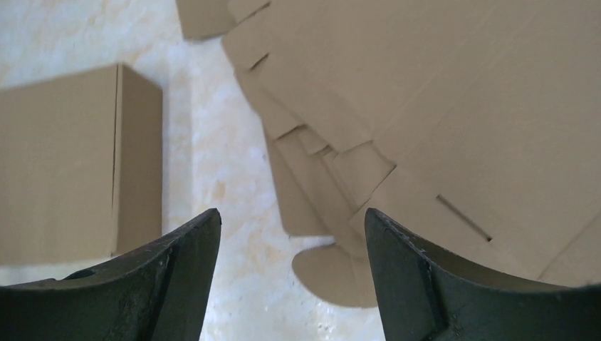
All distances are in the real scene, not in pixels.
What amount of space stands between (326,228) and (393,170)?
78 mm

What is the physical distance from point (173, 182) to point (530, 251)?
0.33 m

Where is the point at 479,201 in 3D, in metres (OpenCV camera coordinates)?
(0.141, 0.024, 0.240)

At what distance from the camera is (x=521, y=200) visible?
233mm

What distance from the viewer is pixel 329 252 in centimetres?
27.3

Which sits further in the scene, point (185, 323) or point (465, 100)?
point (465, 100)

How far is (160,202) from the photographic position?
32.4 centimetres

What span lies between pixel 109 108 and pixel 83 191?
0.08 metres

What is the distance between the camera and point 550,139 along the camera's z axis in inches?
9.24

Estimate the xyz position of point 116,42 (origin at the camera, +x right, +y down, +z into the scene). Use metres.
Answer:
(-0.231, -0.160, 0.383)

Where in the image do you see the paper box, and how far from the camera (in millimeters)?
(62, 163), 287 millimeters

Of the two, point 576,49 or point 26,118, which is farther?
point 26,118

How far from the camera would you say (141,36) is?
375 mm

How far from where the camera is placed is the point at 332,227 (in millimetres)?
272

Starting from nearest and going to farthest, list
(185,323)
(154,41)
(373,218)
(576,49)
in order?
(185,323) < (373,218) < (576,49) < (154,41)

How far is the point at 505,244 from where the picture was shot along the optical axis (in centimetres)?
23.0

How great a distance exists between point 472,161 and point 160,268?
243 mm

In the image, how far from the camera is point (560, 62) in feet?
0.79
